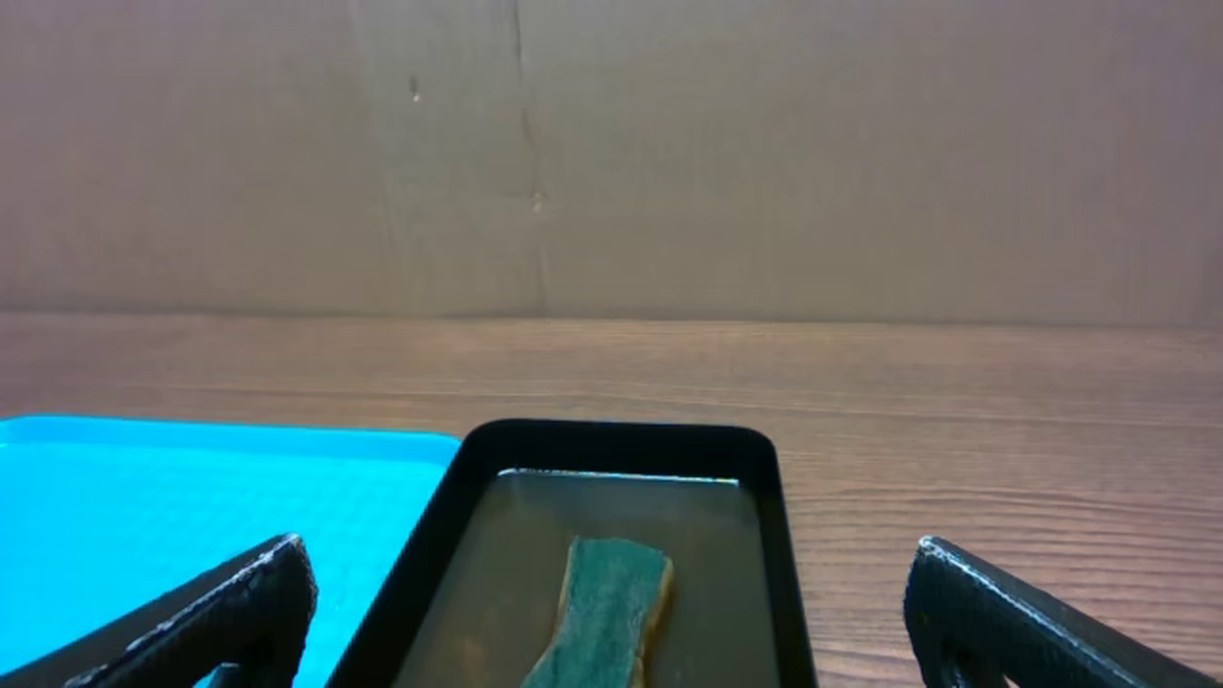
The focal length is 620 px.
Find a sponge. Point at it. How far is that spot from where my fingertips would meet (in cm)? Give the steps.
Where the fingertips would meet: at (604, 569), depth: about 9.5 cm
Sponge: at (618, 574), depth: about 28.6 cm
Forward = object depth - fingertip depth = 28.6 - 9.5 = 19.1 cm
Right of the fingertips: about 0.6 cm
Down from the fingertips: about 7.3 cm
Distance = sqrt(forward^2 + right^2 + down^2) = sqrt(19.1^2 + 0.6^2 + 7.3^2) = 20.5 cm
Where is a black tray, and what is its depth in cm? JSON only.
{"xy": [669, 486], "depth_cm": 38.9}
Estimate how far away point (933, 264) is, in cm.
58.0
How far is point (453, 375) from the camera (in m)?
0.543
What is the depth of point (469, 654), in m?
0.288
